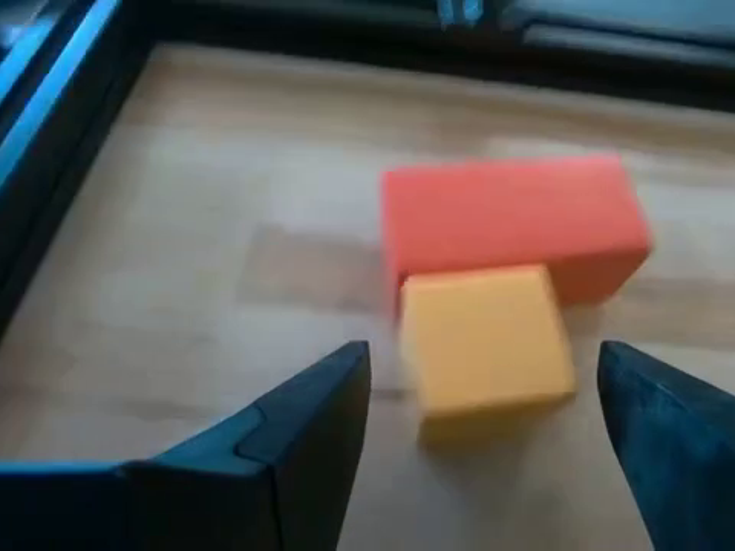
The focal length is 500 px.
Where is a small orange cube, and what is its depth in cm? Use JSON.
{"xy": [486, 351], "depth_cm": 10.1}
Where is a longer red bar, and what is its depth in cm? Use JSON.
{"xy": [510, 222], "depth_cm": 11.7}
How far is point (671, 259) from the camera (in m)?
0.154
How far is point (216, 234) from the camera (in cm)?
14.1
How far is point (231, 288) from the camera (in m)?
0.134
